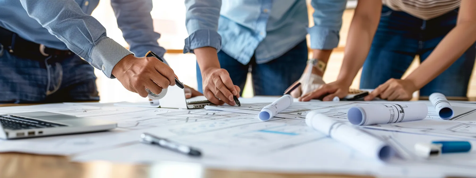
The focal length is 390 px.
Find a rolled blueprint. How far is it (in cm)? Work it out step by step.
Pixel: (350, 136)
Edge pixels: (305, 116), (392, 155)
Size in pixels = sqrt((392 - 305)**2 + (155 - 116)**2) = 95 px
Actual size ~ 20.6 cm
Distance = focal length * actual size / size in pixels = 390 * 20.6 / 95 = 84.6 cm
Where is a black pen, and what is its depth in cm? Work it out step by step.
Pixel: (169, 145)
Edge pixels: (140, 136), (201, 154)
Size in pixels = sqrt((201 - 140)**2 + (154 - 136)**2) = 64 px
Actual size ~ 13.4 cm
Distance = focal length * actual size / size in pixels = 390 * 13.4 / 64 = 81.7 cm
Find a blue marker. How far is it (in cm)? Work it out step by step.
Pixel: (441, 148)
Edge pixels: (415, 150), (471, 146)
Size in pixels = sqrt((471 - 415)**2 + (150 - 146)**2) = 56 px
Actual size ~ 11.5 cm
Distance = focal length * actual size / size in pixels = 390 * 11.5 / 56 = 80.1 cm
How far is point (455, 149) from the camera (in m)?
0.820
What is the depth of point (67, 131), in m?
0.975
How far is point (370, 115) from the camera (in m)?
1.099
